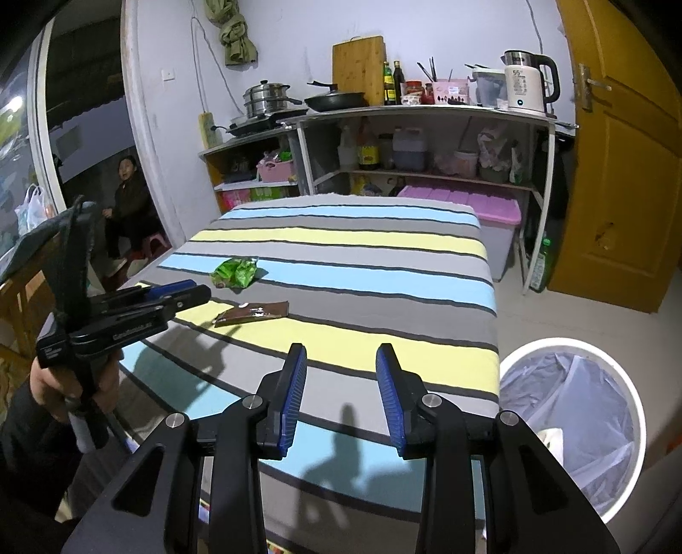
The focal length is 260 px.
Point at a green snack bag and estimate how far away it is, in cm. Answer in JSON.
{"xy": [237, 273], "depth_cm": 34.1}
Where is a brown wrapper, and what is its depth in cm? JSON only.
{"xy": [252, 314], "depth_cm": 28.4}
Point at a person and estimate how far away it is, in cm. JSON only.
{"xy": [128, 196], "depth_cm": 140.9}
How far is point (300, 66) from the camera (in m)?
1.159
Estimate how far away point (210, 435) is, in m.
0.065
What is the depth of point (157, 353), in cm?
25.8
